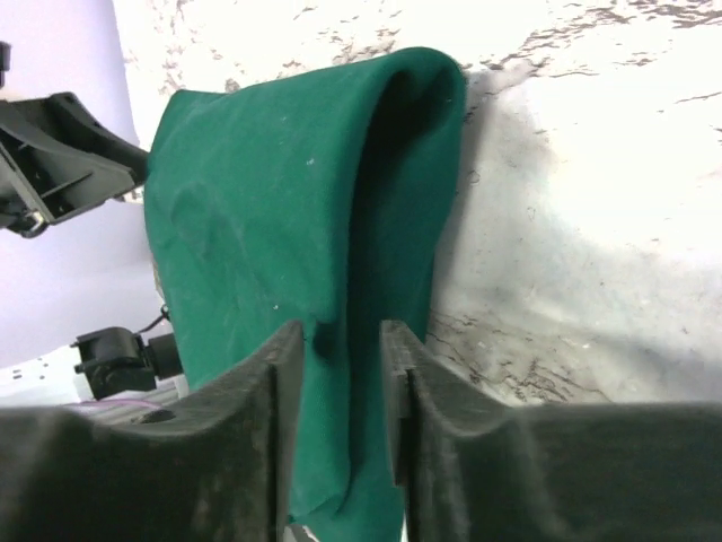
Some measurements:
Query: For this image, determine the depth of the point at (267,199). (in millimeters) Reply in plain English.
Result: About 168 millimetres.
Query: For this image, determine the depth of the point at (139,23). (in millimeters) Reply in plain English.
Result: About 557 millimetres.
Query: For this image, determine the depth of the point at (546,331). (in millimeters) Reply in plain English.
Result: About 159 millimetres.
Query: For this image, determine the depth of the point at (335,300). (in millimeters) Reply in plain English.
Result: About 148 millimetres.
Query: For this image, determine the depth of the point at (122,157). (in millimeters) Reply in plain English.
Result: About 385 millimetres.
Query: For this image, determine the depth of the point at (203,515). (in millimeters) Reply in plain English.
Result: About 71 millimetres.
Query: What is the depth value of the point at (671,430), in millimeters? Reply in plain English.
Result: The camera is 33 millimetres from the point at (671,430).
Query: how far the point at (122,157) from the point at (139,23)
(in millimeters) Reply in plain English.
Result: About 285 millimetres apart.
